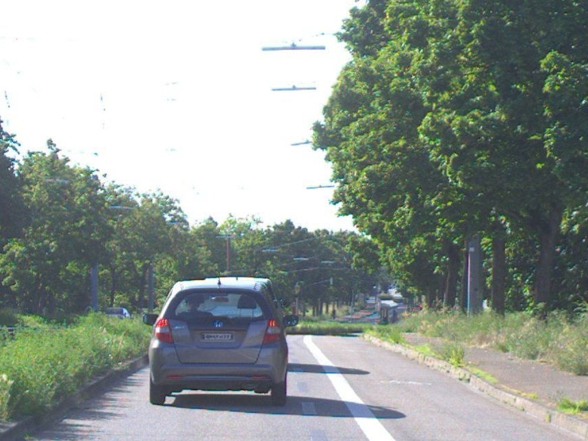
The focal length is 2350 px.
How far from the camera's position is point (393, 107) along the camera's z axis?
56.0 m

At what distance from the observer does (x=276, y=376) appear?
27.4 meters

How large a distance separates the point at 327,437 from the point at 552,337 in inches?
982

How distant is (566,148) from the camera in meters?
42.9

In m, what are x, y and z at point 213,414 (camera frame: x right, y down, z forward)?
(-0.89, 2.12, 25.78)

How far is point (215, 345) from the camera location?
27266 millimetres

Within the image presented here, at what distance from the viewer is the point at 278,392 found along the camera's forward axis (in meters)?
27.6

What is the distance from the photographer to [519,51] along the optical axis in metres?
41.7

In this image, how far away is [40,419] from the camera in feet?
73.0

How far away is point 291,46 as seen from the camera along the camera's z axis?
5916 centimetres

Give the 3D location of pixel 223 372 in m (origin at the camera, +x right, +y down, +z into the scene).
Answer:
(-0.82, 1.75, 27.17)

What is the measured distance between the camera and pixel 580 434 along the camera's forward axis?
2416cm

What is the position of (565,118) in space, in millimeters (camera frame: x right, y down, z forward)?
(4773, -1787, 41283)
